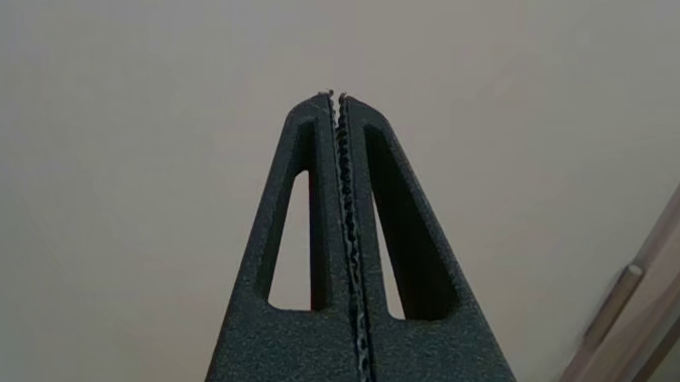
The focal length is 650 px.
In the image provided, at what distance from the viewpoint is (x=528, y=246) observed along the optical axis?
66.6 cm

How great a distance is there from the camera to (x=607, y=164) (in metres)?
0.603

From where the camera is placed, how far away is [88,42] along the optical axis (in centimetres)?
49.0

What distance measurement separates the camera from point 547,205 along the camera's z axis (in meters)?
0.631

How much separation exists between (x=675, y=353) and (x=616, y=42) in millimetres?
392

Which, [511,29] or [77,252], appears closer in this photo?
[511,29]

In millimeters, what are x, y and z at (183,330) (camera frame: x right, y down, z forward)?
(-178, 156, 721)

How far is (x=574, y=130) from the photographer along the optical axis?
1.889 ft

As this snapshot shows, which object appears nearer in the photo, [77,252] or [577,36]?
[577,36]

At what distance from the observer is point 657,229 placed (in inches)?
25.87

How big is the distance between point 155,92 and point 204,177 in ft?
0.317

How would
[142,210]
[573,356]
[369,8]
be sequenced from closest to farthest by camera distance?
1. [369,8]
2. [142,210]
3. [573,356]

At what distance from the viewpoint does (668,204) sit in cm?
63.9

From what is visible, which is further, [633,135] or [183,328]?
[183,328]

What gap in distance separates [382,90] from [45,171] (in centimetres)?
31.2

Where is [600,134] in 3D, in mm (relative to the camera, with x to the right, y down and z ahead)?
(221, -49, 581)

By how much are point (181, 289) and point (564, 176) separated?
393mm

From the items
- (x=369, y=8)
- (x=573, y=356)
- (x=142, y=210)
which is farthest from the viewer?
(x=573, y=356)

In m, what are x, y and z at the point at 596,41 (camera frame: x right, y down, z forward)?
(0.198, -0.117, 0.521)

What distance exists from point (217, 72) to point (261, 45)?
0.142 ft

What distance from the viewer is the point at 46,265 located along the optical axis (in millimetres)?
642

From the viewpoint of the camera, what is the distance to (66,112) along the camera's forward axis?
0.528 m

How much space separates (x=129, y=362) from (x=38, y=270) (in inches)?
6.83
